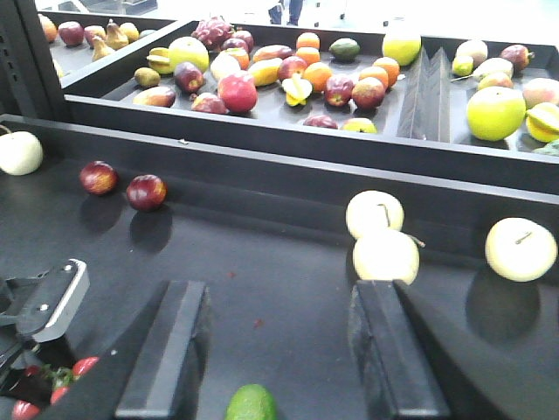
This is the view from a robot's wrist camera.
- Check if the point at (322, 52) is closer to camera than the point at (314, 71). Return a boolean.
= false
- Please verify whether the lens is less than 30 centimetres from the point at (265, 374). Return a boolean.
= false
- Which has the larger distance to the camera, the point at (524, 213) or the point at (444, 312)?
= point at (524, 213)
- the depth at the point at (165, 185) in cm? Leave out the unit.
= 73.8
- distance from camera to the point at (251, 196) in cm? Leave out the unit.
= 76.9
